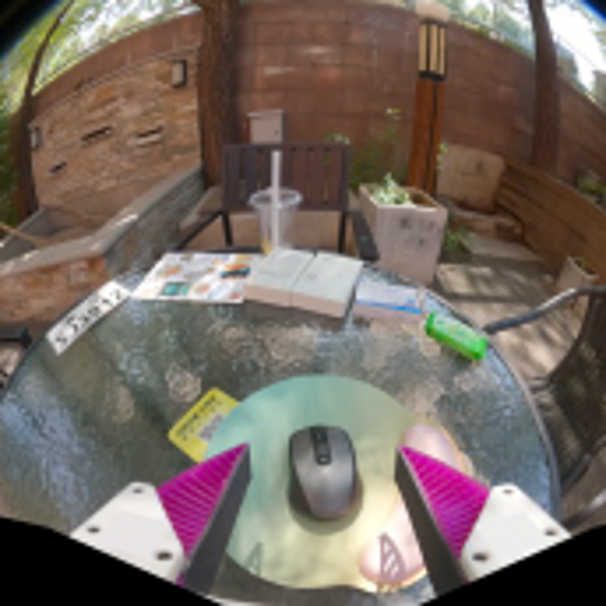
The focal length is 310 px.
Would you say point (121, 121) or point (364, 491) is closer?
point (364, 491)

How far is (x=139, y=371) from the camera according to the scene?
346 mm

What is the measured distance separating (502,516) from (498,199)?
3846 millimetres

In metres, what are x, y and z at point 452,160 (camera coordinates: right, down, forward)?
(1.585, -1.611, 2.816)

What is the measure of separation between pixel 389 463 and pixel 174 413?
22.8 cm

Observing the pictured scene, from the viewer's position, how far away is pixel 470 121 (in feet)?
8.382

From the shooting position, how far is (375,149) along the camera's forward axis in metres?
2.964

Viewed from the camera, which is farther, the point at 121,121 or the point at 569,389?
the point at 121,121

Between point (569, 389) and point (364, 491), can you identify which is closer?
point (364, 491)

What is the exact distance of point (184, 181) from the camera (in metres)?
2.433

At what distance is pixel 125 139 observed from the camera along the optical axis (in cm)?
255.4

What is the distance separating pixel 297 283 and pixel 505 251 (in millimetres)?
2710

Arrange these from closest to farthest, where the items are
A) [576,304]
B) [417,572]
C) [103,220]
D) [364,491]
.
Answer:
[417,572] → [364,491] → [576,304] → [103,220]

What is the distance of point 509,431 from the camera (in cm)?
26.6

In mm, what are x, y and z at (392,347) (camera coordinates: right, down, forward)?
(114, 54, 377)

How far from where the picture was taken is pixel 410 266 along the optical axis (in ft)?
5.679

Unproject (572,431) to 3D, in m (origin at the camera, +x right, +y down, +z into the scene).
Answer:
(0.780, 0.346, 0.563)

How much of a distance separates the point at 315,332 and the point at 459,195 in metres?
3.417

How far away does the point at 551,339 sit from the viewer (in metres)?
1.425

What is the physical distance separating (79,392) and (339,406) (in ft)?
1.106

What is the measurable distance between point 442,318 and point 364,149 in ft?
10.230

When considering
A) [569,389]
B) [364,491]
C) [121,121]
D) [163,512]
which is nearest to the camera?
[163,512]

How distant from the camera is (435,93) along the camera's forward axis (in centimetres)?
154.9
